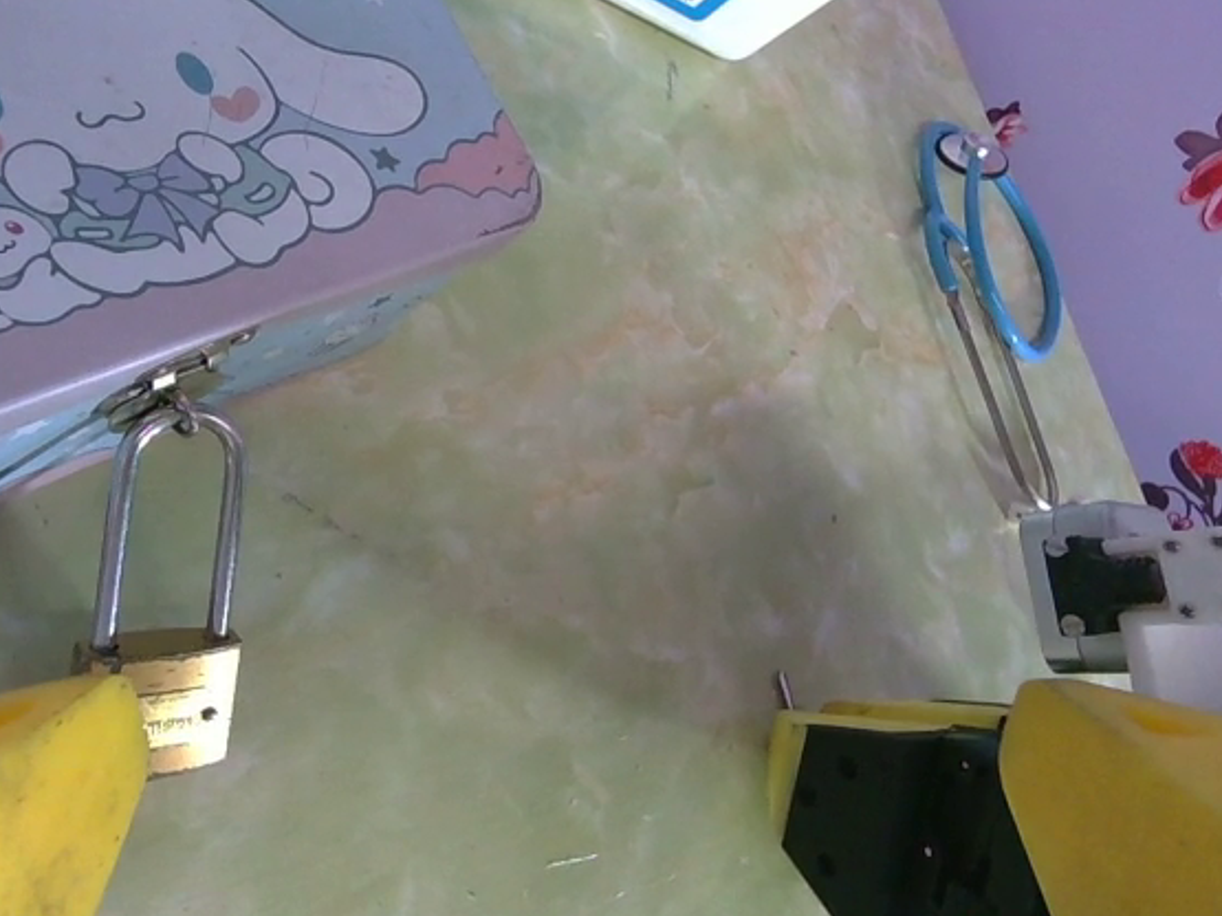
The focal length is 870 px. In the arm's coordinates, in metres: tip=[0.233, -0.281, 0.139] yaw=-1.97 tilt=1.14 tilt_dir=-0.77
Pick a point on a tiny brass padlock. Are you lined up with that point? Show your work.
Tiny brass padlock: at (181, 672)
Where the gripper would land if lowered vertically: (229, 751)
Error right in the picture ≈ -0.015 m
Error up in the picture ≈ 0.013 m
Picture right, in the arm's axes = (cos(yaw), sin(yaw)) = (cos(-1.97), sin(-1.97)) = (-0.389, -0.921)
Picture up, in the arm's axes = (-sin(yaw), cos(yaw)) = (0.921, -0.389)
Move = error right · picture right + error up · picture up = -0.015 · (-0.389, -0.921) + 0.013 · (0.921, -0.389) = (0.018, 0.009) m
Target = tip + move = (0.233, -0.281) + (0.018, 0.009) = (0.251, -0.272) m
Distance to move = √(0.018² + 0.009²) = 0.02012 m
Lined up (within 0.02 m)? 0.02012 ≥ 0.02, so no
